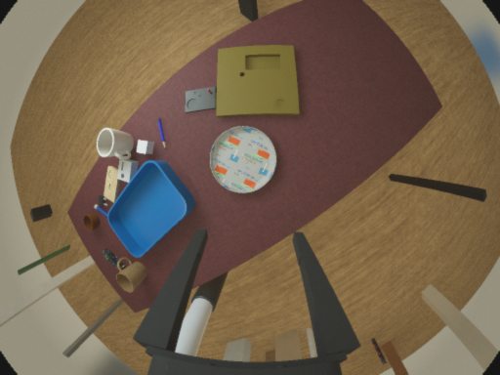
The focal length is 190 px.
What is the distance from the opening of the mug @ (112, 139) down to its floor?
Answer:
98 mm
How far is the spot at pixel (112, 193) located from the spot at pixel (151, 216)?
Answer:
180 mm
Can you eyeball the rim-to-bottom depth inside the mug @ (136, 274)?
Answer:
101 mm
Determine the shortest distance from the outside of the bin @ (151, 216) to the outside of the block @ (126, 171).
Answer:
10 mm
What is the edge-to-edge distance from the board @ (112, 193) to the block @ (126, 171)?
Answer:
11 mm
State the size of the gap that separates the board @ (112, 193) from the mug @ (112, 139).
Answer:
57 mm
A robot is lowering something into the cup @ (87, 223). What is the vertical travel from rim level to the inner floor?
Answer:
45 mm
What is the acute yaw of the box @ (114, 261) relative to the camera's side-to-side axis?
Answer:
35°
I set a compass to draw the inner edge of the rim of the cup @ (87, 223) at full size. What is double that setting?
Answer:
64 mm
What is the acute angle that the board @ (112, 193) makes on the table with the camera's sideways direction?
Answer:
69°
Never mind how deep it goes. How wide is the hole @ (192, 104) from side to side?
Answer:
34 mm
